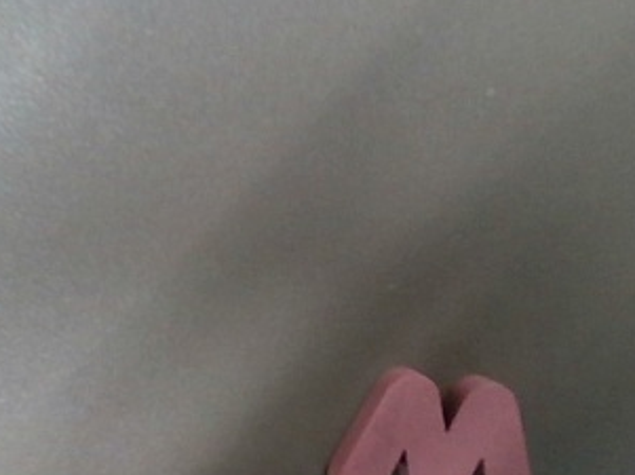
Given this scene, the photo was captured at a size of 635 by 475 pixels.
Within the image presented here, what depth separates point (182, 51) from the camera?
139 millimetres

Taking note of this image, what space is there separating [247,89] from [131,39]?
2.1cm

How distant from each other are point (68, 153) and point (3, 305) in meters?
0.028

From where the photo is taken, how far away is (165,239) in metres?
0.139

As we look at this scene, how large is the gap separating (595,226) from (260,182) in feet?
0.198

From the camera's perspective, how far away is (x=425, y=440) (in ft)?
0.466

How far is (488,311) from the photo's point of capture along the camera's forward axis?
15.0 centimetres

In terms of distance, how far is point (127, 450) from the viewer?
13.9 centimetres

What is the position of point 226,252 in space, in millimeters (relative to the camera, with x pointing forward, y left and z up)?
(141, 16, -3)

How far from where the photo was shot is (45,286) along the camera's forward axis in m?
0.136

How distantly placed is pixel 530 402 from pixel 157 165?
0.079 meters

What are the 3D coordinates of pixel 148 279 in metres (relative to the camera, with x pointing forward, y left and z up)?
(0.139, 0.029, -0.007)

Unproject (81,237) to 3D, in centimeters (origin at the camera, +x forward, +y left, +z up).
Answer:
(13.7, 4.0, 0.0)

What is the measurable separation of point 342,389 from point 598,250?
5.2 centimetres

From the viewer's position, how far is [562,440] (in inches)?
6.06

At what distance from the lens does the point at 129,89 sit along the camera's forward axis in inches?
5.41

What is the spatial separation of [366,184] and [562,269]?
39 mm

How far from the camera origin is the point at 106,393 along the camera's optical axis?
0.453 feet
